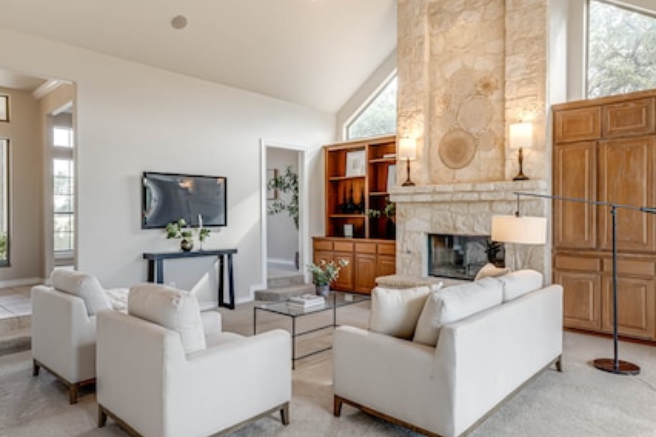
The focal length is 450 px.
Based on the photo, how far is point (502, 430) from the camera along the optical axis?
2.69m

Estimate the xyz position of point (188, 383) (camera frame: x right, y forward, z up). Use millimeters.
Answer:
(-680, 2180, -801)

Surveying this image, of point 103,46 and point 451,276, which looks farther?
point 451,276

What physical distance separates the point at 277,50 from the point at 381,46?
1.74 m

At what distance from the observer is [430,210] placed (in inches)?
220

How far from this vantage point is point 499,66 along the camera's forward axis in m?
5.08

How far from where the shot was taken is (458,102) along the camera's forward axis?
541 cm

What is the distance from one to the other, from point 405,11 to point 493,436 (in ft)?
16.4

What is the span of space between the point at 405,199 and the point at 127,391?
407 centimetres

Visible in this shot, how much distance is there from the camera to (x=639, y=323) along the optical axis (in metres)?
4.43

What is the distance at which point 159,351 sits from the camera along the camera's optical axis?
83.3 inches

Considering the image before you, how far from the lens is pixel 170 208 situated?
543cm

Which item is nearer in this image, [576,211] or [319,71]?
[576,211]

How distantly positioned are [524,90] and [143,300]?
4.31 metres

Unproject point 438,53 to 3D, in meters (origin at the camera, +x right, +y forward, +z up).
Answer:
(1.35, 5.58, 2.05)

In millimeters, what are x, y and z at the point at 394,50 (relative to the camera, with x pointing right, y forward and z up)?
(1013, 6906, 2593)

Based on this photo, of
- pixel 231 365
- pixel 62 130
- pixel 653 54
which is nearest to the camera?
pixel 231 365

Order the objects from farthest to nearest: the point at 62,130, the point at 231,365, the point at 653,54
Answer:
1. the point at 62,130
2. the point at 653,54
3. the point at 231,365

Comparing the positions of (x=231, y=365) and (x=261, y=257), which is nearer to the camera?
(x=231, y=365)

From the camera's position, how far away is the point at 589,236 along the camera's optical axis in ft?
15.3

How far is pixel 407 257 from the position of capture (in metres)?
5.80

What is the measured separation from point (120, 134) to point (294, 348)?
3081 millimetres

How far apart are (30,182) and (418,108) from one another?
18.2 feet
